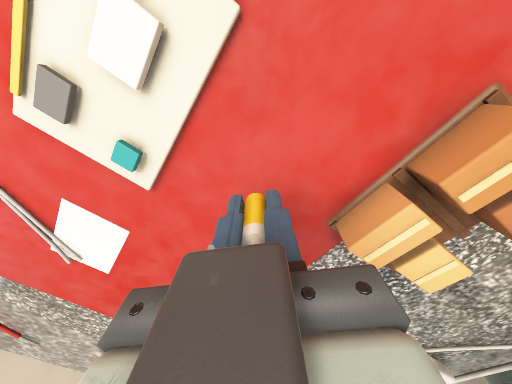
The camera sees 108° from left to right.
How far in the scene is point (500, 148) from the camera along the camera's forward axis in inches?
5.96

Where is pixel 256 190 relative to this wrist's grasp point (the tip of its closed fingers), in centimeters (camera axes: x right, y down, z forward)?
(0.0, -1.4, 8.6)

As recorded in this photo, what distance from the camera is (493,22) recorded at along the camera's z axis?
6.09 inches

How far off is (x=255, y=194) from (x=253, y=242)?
51mm

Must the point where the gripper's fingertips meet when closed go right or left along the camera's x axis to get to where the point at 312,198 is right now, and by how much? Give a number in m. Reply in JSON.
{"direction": "right", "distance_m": 0.074}

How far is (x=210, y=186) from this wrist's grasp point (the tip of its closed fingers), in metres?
0.108

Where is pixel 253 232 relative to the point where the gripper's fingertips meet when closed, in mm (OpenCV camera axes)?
(-2, 12, -48)

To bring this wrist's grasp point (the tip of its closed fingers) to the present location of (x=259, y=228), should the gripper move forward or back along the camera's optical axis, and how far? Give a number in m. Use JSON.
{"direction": "back", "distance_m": 0.045}

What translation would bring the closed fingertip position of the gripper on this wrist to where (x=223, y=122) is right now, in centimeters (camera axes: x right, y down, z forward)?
(-3.6, -8.9, 4.7)

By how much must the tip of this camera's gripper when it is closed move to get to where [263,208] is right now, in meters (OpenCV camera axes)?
(0.005, 0.000, -0.022)

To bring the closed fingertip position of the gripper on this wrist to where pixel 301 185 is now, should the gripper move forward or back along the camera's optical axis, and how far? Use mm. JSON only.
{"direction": "forward", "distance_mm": 79}

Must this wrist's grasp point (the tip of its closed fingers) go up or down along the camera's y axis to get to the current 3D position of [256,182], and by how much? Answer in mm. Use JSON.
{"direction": "up", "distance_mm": 24}

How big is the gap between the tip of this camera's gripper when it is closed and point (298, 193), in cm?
10.2

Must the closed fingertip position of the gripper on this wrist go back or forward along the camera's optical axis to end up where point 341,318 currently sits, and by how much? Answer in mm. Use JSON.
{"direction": "back", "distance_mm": 104}

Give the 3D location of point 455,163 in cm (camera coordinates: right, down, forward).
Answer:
(18.1, -2.6, 16.9)

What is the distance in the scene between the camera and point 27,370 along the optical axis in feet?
4.043

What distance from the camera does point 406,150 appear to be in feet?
0.686

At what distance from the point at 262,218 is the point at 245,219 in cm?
1.2

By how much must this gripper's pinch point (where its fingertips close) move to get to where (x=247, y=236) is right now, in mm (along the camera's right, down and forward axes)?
(-5, 14, -49)

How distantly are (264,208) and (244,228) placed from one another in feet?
0.088
